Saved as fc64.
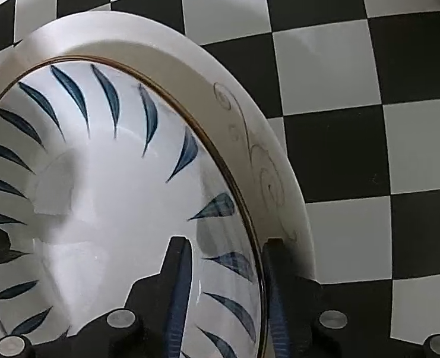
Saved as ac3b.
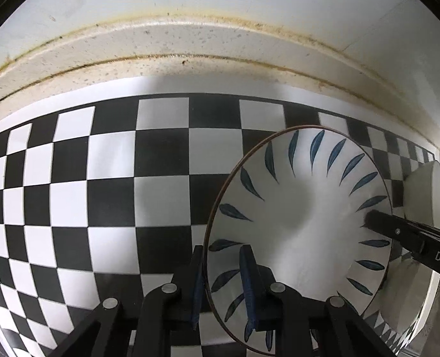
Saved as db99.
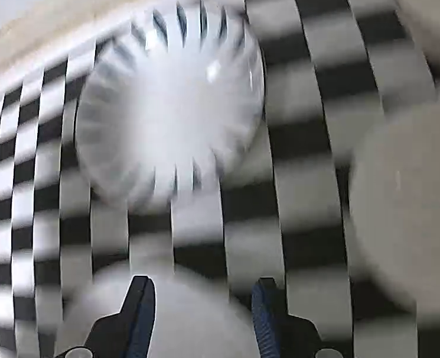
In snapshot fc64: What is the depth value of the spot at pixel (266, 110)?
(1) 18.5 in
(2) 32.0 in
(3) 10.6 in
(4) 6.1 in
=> 4
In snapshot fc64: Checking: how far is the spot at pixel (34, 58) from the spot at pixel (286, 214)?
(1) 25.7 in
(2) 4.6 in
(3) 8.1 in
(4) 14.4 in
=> 2
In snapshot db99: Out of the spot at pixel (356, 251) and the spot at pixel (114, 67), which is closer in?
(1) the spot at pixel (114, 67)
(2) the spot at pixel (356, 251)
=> 2
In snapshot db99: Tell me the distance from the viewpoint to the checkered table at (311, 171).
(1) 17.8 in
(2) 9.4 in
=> 2
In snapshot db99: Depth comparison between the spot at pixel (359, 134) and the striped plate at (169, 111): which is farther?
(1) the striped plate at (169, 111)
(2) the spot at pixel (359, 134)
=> 1
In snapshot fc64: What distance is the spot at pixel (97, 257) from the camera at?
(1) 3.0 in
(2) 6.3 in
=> 2
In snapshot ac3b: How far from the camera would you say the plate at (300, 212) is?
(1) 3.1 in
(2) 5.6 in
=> 2
